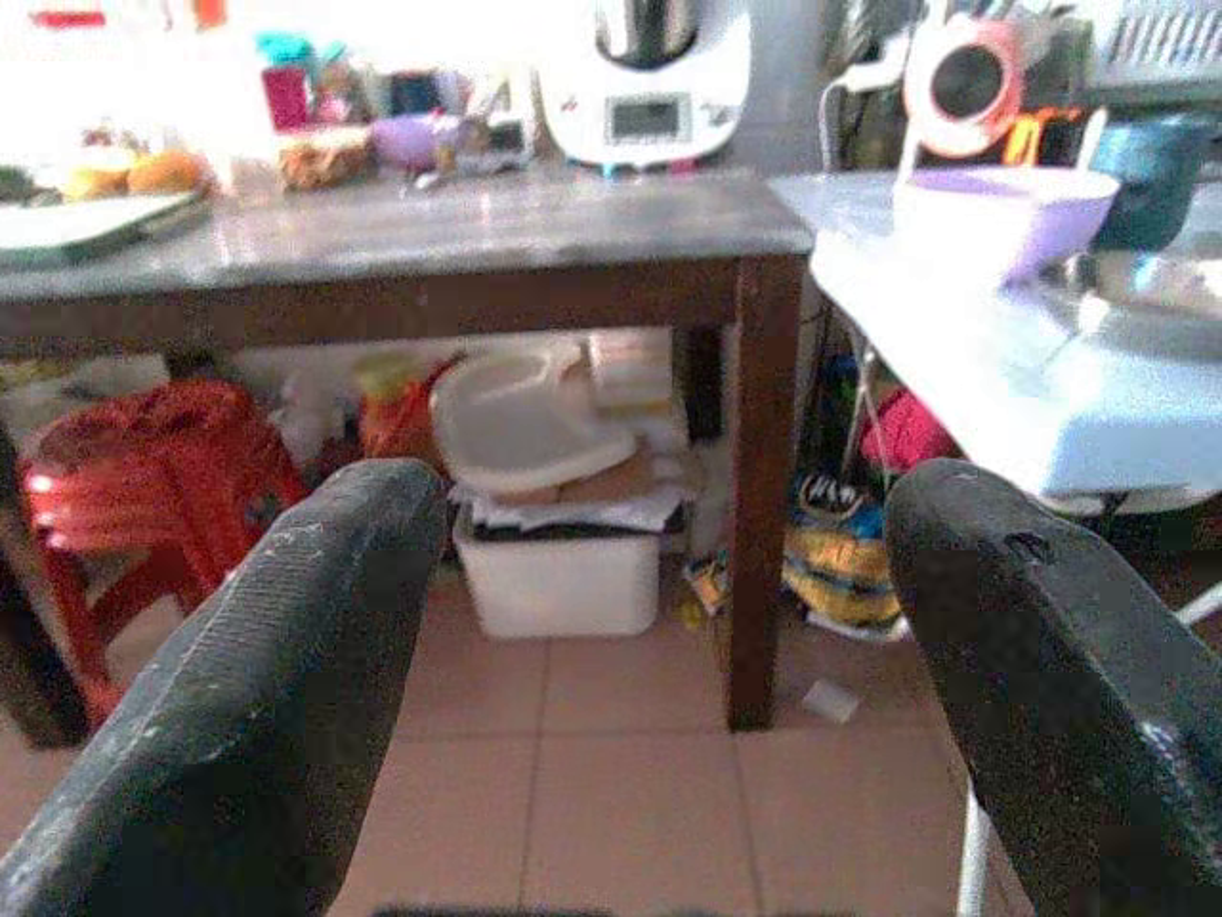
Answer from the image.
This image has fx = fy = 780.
How far should the jaws open to grab the table leg located at (770, 281)? Reply in plain English.

The real width of the table leg located at (770, 281) is roughly 5.8 centimeters.

Depth-wise, which is further back, the bowl located at (982, 224) or the white kitchen machine located at (642, 77)? Reply in plain English.

Seen from the camera, of the bowl located at (982, 224) and the white kitchen machine located at (642, 77) the further one is the white kitchen machine.

